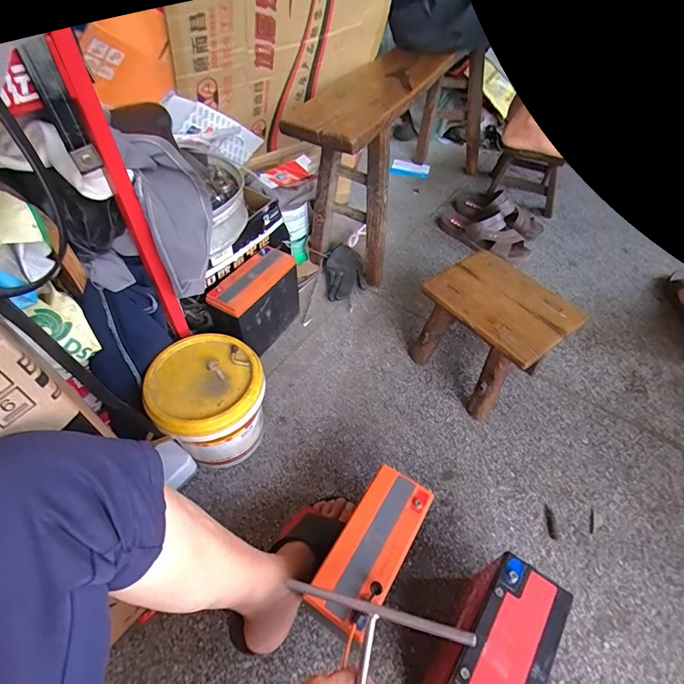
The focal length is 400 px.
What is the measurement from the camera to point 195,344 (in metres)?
0.656

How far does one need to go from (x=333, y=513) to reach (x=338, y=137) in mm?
603

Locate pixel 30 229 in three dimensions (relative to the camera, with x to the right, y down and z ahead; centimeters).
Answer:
(-35.1, -12.6, 45.2)

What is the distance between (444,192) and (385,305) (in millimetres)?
634

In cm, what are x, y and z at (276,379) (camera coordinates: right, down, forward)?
(-13.1, 7.6, 80.7)

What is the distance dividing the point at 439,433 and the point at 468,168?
1123 mm

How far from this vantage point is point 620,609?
57.5 centimetres

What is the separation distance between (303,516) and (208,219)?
0.490 metres

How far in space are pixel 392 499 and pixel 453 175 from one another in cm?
133.7

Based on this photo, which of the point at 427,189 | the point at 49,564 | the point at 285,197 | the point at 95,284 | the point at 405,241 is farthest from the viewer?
the point at 427,189

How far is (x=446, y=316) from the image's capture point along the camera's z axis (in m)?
0.748

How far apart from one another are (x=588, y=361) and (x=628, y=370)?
81 millimetres

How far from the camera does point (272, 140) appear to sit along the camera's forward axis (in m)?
0.938

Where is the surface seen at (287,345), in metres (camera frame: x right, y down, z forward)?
(-0.119, 0.008, 0.873)

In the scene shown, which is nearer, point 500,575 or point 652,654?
point 500,575

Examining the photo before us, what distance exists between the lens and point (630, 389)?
2.729 feet

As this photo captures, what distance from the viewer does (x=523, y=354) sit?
0.627 meters

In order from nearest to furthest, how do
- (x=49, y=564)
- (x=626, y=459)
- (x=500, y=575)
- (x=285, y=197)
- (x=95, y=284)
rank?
(x=49, y=564), (x=500, y=575), (x=95, y=284), (x=626, y=459), (x=285, y=197)

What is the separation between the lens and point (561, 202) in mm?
1373

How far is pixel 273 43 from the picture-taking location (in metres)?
0.751

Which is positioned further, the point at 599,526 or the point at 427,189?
the point at 427,189

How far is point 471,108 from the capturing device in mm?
1326

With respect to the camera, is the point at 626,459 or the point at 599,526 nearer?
the point at 599,526
